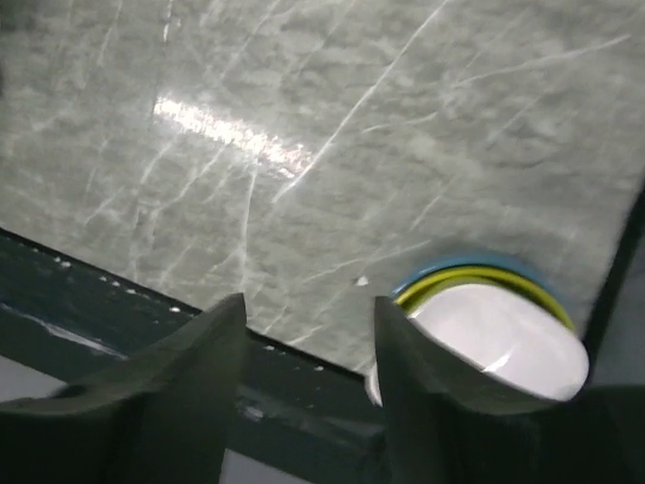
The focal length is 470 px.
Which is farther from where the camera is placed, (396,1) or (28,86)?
(28,86)

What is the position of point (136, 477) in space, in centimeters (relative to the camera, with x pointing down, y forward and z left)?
(3.3, 6.5, 2.6)

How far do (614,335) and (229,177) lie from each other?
10.86 inches

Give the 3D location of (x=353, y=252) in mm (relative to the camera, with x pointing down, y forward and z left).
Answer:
(7, 325, -21)

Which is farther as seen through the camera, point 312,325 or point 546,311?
point 312,325

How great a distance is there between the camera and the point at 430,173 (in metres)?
0.30

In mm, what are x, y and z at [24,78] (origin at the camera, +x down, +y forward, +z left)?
(-114, 329, 208)

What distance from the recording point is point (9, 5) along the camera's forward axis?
31.3 centimetres

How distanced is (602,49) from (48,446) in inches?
11.90

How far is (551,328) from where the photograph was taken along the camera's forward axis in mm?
245

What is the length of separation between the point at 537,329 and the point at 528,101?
5.08 inches

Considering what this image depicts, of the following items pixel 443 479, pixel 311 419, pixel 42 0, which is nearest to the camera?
pixel 443 479

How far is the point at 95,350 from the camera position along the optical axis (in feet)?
1.30

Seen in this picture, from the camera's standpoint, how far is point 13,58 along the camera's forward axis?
12.82 inches

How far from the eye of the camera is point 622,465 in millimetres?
30

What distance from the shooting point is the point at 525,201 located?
0.29 m

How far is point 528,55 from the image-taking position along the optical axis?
26.4 centimetres

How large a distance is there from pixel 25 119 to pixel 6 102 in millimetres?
18

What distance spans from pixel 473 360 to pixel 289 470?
215 mm

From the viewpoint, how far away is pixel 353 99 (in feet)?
0.95

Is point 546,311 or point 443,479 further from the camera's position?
point 546,311

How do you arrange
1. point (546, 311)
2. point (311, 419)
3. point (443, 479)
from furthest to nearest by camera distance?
1. point (311, 419)
2. point (546, 311)
3. point (443, 479)

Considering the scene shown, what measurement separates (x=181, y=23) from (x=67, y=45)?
84mm
